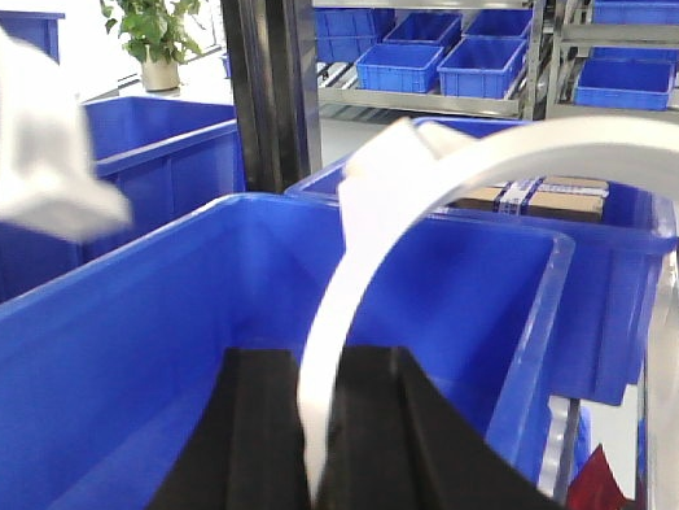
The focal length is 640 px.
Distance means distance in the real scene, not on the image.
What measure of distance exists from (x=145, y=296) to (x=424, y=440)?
46.0 centimetres

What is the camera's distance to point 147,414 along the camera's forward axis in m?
0.540

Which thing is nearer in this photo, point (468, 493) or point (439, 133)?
point (468, 493)

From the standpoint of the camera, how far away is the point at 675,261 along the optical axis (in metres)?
0.855

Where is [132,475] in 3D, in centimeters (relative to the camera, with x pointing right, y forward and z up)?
(-15.4, 48.4, -16.4)

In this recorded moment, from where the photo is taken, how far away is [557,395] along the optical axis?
0.605 metres

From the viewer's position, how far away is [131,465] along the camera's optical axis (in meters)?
0.491

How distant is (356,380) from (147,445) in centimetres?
44.9

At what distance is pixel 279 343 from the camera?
2.221 ft

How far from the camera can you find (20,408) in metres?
0.418

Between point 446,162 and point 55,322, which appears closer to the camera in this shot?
point 446,162

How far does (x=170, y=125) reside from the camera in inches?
46.78

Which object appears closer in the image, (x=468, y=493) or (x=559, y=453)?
(x=468, y=493)

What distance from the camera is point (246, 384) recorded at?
10.8 cm

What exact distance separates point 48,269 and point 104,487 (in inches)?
12.28

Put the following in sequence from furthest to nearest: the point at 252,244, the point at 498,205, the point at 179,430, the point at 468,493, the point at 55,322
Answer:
the point at 498,205 > the point at 252,244 > the point at 179,430 > the point at 55,322 > the point at 468,493

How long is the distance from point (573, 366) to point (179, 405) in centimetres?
34.9

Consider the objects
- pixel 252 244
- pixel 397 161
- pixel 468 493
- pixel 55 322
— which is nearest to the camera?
pixel 468 493

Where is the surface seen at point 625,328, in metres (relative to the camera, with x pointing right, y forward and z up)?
(0.241, 0.560, -0.062)

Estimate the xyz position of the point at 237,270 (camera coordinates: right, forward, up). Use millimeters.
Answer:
(-103, 649, -16)

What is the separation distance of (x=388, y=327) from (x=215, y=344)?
0.168 meters

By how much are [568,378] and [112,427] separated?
0.392 meters

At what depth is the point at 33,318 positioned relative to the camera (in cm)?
41.7
